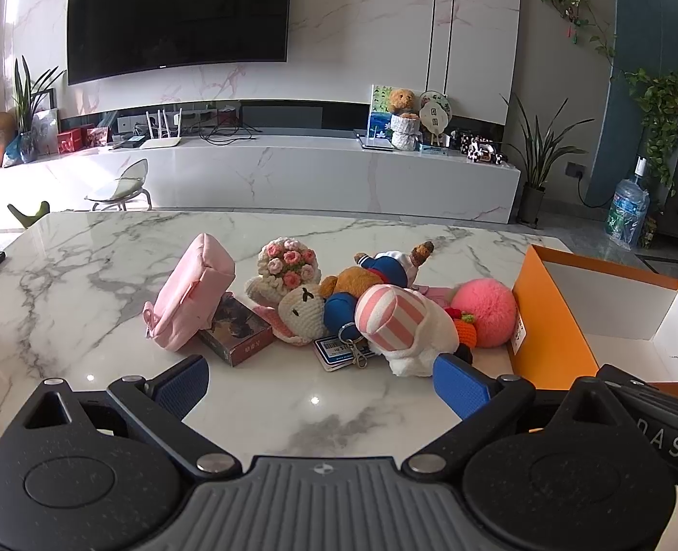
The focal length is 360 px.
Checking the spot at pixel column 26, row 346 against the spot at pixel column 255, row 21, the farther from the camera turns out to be the spot at pixel column 255, row 21.
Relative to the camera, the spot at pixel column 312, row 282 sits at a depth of 0.4 metres.
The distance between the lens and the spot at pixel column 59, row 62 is 1.3 metres.
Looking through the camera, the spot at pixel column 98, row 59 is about 1.3 metres away.
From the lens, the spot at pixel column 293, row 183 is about 1.6 metres away.
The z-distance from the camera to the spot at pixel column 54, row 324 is 0.3 metres.
